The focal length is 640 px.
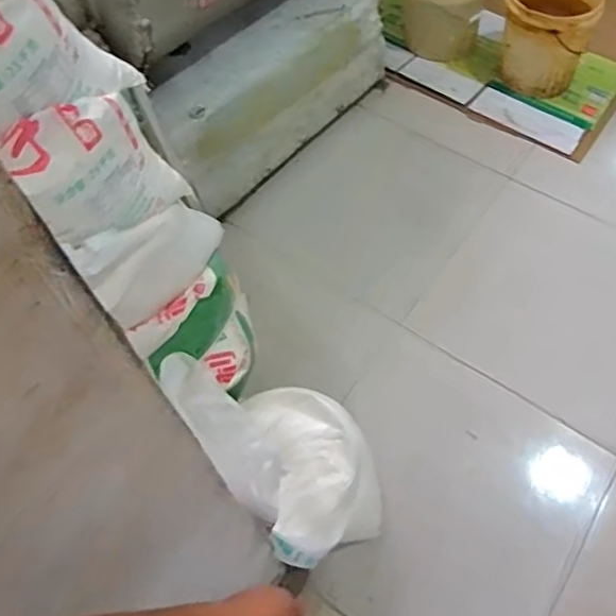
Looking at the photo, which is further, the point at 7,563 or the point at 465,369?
the point at 465,369

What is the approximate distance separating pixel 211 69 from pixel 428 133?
0.658 meters

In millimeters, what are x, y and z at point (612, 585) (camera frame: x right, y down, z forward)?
(630, 566, 1321)

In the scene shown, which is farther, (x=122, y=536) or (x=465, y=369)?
(x=465, y=369)

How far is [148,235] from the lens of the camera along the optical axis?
1101 millimetres

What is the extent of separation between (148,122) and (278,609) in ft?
3.842

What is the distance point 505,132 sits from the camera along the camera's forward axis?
1892 millimetres

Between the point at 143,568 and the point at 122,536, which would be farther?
the point at 143,568

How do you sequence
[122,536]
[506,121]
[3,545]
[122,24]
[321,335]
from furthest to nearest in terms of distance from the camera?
1. [506,121]
2. [321,335]
3. [122,24]
4. [122,536]
5. [3,545]

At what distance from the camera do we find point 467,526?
1.390 meters

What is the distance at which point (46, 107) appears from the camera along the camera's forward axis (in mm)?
894

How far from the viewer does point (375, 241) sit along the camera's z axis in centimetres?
177.8

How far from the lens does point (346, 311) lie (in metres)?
1.716

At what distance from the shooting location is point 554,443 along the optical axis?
55.77 inches

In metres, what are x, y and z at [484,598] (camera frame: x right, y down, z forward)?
(0.367, 0.586, 1.341)

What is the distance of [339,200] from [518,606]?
43.35 inches

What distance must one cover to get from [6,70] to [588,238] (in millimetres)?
1473

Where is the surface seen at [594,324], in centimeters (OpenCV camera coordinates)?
(74.5, 4.1, 160.2)

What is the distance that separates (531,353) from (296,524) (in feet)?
2.368

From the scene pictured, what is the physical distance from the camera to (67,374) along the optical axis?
0.454 m

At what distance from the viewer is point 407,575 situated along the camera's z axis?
137.4 centimetres

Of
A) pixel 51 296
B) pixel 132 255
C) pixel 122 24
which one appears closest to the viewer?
pixel 51 296

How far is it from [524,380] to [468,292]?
271 mm
